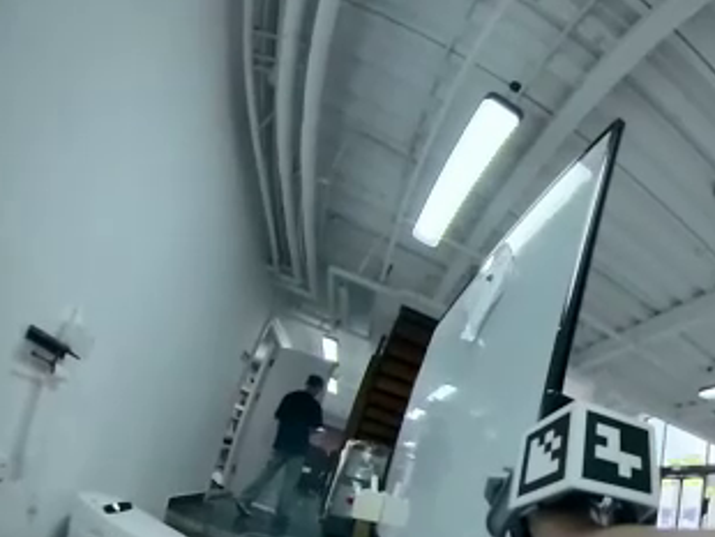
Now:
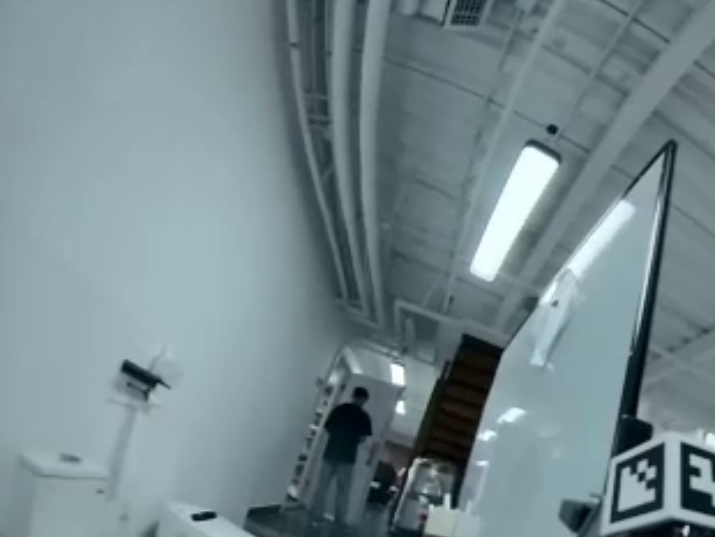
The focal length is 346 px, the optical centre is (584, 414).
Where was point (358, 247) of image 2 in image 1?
[293, 206]
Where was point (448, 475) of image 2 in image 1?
[382, 458]
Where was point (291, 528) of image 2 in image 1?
[216, 519]
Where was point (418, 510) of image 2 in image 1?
[347, 495]
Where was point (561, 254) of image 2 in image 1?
[508, 223]
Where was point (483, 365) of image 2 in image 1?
[419, 340]
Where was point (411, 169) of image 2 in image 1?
[357, 121]
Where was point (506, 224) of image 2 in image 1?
[454, 186]
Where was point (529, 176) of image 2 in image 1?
[484, 134]
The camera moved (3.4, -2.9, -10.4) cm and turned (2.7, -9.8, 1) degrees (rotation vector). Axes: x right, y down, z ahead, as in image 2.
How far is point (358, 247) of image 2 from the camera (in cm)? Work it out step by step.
Match in image 1: (293, 206)
Lens distortion: too large to triangulate
Depth by eye ~ 217.0 cm
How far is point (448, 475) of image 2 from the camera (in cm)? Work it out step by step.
Match in image 1: (382, 458)
Lens distortion: too large to triangulate
Depth by eye ~ 372.2 cm
